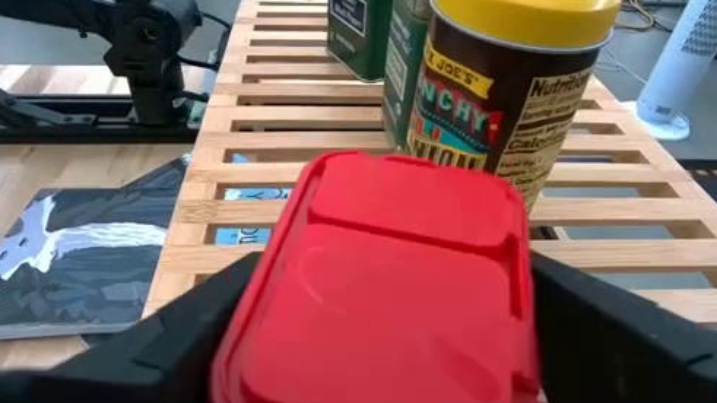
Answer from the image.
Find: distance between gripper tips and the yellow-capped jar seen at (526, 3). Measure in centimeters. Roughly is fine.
7 cm.
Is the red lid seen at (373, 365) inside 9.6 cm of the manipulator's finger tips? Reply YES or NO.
YES.
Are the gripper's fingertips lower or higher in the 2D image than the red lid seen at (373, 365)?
Higher.
